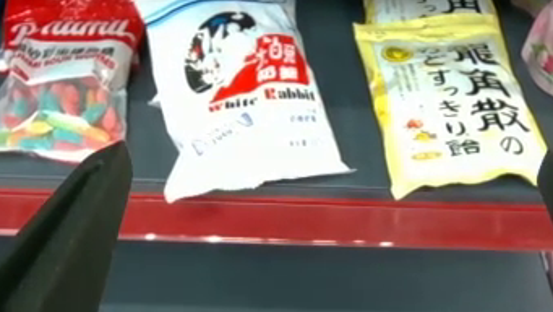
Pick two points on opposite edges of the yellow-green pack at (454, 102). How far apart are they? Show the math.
Physical span ~ 10.1 cm
Edges: (375, 111), (520, 95)
Span in the image = sqrt((520 - 375)**2 + (111 - 95)**2) = 146 px
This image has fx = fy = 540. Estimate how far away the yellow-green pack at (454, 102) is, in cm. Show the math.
Distance from the camera = focal length * physical span / span in the image = 540 * 10.1 / 146 = 37.4 cm
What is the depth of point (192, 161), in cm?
31.6
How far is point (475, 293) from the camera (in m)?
0.63
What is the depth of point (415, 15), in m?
0.42
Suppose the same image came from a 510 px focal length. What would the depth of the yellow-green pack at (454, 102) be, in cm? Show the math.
Distance from the camera = focal length * physical span / span in the image = 510 * 10.1 / 146 = 35.3 cm
